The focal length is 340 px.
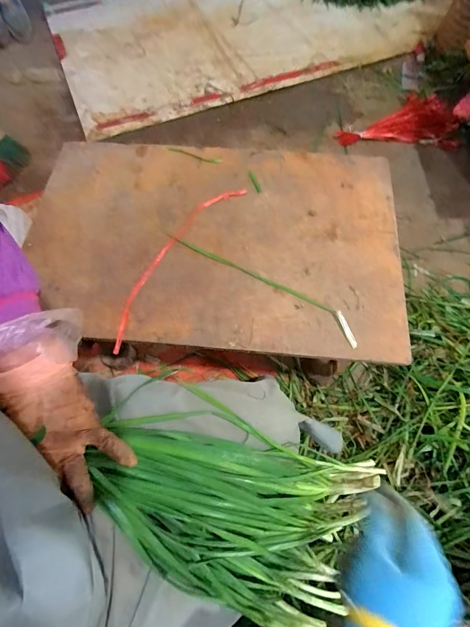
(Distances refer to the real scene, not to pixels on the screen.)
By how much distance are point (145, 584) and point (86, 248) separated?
1.545 feet

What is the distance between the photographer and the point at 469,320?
0.83 metres

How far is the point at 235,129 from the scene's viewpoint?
4.203 ft

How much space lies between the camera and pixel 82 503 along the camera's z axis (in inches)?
12.00

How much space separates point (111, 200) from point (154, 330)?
269 millimetres

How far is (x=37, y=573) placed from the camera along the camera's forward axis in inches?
9.52

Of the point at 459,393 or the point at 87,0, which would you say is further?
the point at 87,0

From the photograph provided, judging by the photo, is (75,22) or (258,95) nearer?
(258,95)

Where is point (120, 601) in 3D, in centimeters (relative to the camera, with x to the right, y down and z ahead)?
(-10.3, 26.1, 30.7)

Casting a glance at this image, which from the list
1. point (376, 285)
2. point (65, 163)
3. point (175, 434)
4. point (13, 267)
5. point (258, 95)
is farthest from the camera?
point (258, 95)

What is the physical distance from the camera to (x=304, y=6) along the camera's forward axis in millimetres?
1595

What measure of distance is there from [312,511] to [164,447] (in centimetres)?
16.3

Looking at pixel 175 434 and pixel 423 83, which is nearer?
pixel 175 434

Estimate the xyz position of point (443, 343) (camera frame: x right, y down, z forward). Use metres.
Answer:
(0.483, 0.069, 0.786)

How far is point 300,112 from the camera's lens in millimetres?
1287

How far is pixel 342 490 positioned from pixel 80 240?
53.5cm

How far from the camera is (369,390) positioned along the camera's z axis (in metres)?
0.79

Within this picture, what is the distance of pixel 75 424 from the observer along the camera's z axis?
29.8 centimetres

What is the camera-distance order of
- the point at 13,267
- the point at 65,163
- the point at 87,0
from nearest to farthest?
the point at 13,267, the point at 65,163, the point at 87,0

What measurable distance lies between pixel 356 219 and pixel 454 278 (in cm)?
52.0

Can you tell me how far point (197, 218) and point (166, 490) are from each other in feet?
1.39

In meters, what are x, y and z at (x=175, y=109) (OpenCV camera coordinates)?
(-0.227, -0.784, 1.304)

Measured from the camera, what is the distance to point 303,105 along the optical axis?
126.8 centimetres
